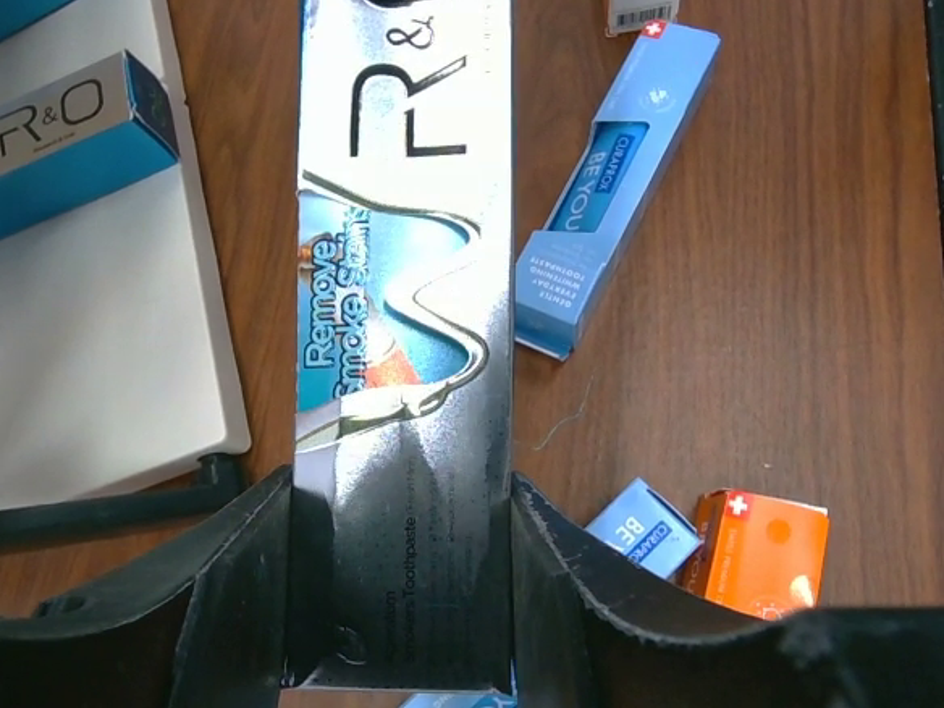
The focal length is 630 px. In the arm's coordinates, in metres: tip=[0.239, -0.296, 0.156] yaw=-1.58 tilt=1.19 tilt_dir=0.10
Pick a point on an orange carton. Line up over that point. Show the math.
Orange carton: pixel (755, 568)
Spot straight below the gripper: (402, 483)
Gap right in the picture ≈ 0.097 m
Gap up in the picture ≈ -0.016 m
Picture right, in the arm's axes = (cos(yaw), sin(yaw)) = (cos(-1.58), sin(-1.58)) = (-0.009, -1.000)
Picture up, in the arm's axes = (-sin(yaw), cos(yaw)) = (1.000, -0.009)
Move = gap right · picture right + gap up · picture up = 0.097 · (-0.009, -1.000) + (-0.016) · (1.000, -0.009) = (-0.017, -0.097) m
Goal = tip + move = (0.239, -0.296) + (-0.017, -0.097) = (0.222, -0.393) m
Distance to move = √((-0.017)² + (-0.097)²) = 0.098 m
Lined up before the move (within 0.02 m)? 0.098 ≥ 0.02, so no
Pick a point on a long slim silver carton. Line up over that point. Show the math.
Long slim silver carton: pixel (400, 511)
Spot straight below the gripper: (402, 483)
Gap right in the picture ≈ 0.006 m
Gap up in the picture ≈ -0.010 m
Picture right, in the arm's axes = (cos(yaw), sin(yaw)) = (cos(-1.58), sin(-1.58)) = (-0.009, -1.000)
Picture up, in the arm's axes = (-sin(yaw), cos(yaw)) = (1.000, -0.009)
Move = gap right · picture right + gap up · picture up = 0.006 · (-0.009, -1.000) + (-0.010) · (1.000, -0.009) = (-0.010, -0.006) m
Goal = tip + move = (0.239, -0.296) + (-0.010, -0.006) = (0.229, -0.302) m
Distance to move = √((-0.010)² + (-0.006)²) = 0.012 m
Lined up before the move (within 0.02 m)? 0.012 < 0.02, so yes
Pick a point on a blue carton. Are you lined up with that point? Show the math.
Blue carton: pixel (568, 261)
Spot straight below the gripper: (402, 483)
Gap right in the picture ≈ 0.041 m
Gap up in the picture ≈ 0.112 m
Picture right, in the arm's axes = (cos(yaw), sin(yaw)) = (cos(-1.58), sin(-1.58)) = (-0.009, -1.000)
Picture up, in the arm's axes = (-sin(yaw), cos(yaw)) = (1.000, -0.009)
Move = gap right · picture right + gap up · picture up = 0.041 · (-0.009, -1.000) + 0.112 · (1.000, -0.009) = (0.112, -0.042) m
Goal = tip + move = (0.239, -0.296) + (0.112, -0.042) = (0.351, -0.338) m
Distance to move = √(0.112² + (-0.042)²) = 0.120 m
Lined up (within 0.02 m)? 0.120 ≥ 0.02, so no
